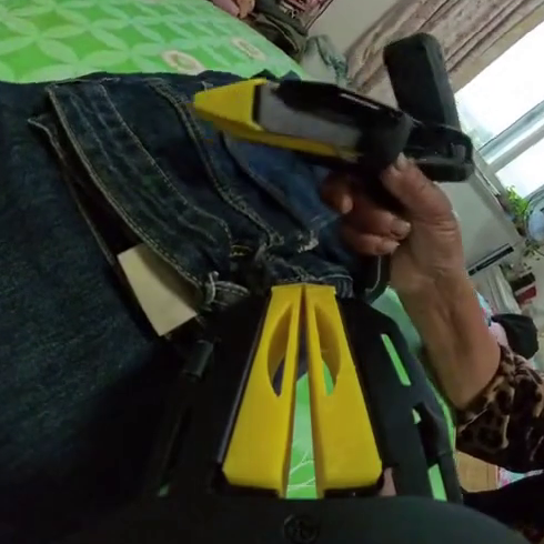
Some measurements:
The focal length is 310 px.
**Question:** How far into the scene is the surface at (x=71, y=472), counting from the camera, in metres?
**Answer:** It's roughly 0.104m from the lens.

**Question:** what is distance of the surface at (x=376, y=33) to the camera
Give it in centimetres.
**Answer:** Looks like 138.5cm.

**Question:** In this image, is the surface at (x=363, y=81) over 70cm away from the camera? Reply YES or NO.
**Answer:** YES

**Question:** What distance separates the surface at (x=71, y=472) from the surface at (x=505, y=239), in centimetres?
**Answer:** Just about 286.1cm.

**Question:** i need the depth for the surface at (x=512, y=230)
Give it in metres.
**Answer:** The depth is 2.058m.

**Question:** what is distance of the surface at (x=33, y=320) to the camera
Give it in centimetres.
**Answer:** Maybe 12.6cm.

